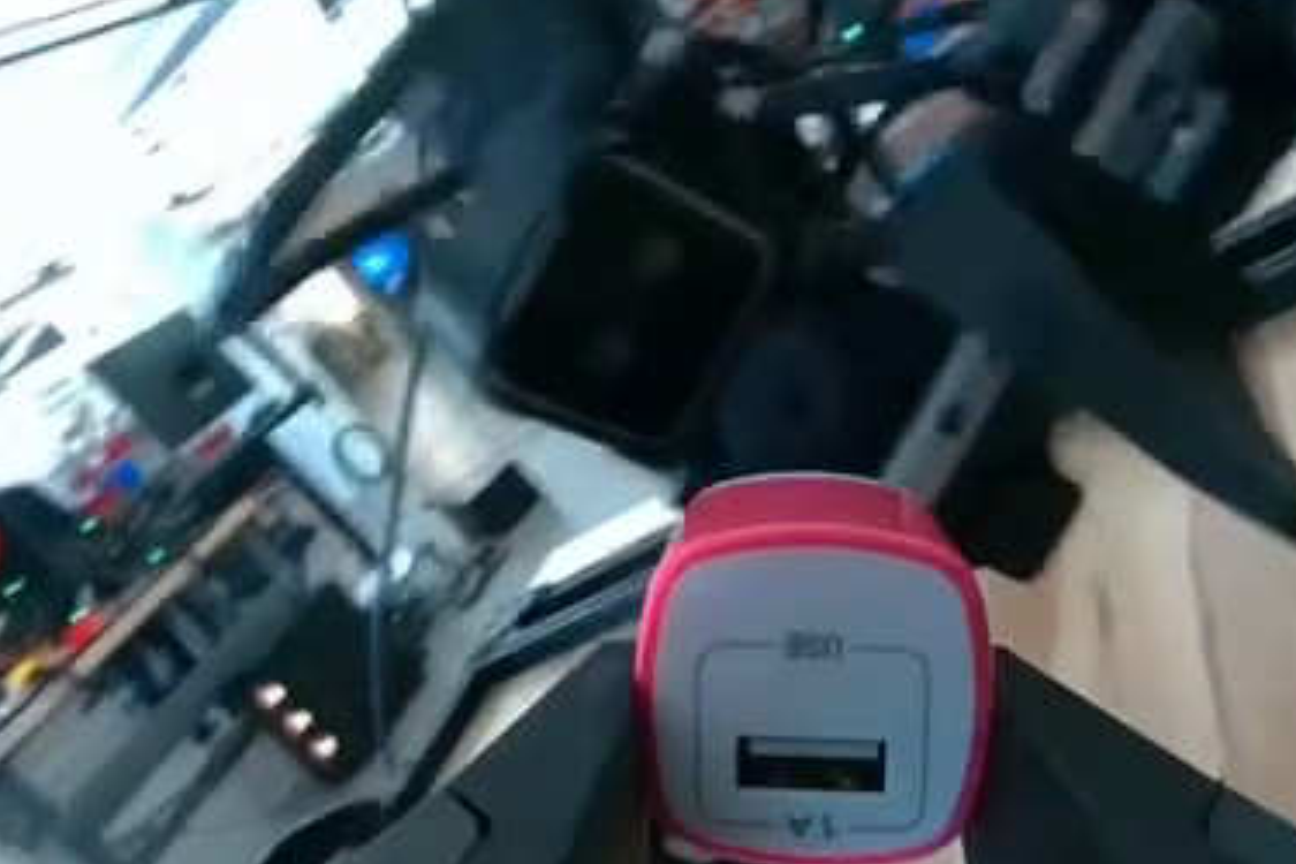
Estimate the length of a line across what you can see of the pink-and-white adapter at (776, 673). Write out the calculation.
Actual size ≈ 2.9 cm
Opposite edges: (634, 673), (993, 673)
Apparent size = 993 - 634 = 359 px
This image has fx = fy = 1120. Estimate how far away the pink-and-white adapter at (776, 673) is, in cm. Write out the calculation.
Depth = focal length * actual size / apparent size = 1120 * 2.9 / 359 = 9.0 cm
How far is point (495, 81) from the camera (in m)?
0.226
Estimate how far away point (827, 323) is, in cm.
19.5
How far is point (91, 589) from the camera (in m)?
3.550
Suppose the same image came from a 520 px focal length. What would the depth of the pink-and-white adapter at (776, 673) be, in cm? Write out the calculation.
Depth = focal length * actual size / apparent size = 520 * 2.9 / 359 = 4.2 cm
